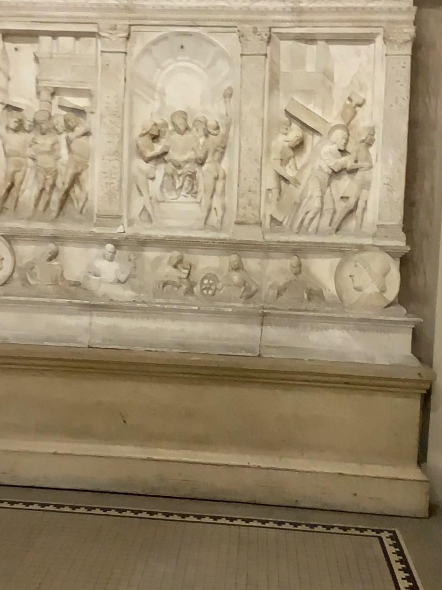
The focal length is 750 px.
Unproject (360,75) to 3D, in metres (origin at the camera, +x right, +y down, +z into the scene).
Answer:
(0.75, -1.18, 4.02)

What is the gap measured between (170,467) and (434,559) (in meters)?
1.39

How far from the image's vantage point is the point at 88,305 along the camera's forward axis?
13.7ft

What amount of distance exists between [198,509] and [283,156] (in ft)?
6.28

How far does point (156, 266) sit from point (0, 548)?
162 cm

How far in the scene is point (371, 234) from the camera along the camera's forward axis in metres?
4.09

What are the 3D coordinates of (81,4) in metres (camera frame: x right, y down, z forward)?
(-0.76, -1.59, 4.00)

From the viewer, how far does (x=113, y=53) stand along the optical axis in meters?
4.05

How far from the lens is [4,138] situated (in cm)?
413

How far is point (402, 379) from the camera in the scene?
4.07 m

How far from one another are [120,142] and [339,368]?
1714 mm

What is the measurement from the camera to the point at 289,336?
4083mm

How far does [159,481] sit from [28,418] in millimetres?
801

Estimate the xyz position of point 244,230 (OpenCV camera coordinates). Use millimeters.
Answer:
(127, -354, 4129)

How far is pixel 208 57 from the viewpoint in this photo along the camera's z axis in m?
4.04

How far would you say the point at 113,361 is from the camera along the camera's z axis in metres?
4.11

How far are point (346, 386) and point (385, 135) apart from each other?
1.36 m

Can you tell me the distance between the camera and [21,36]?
4047mm
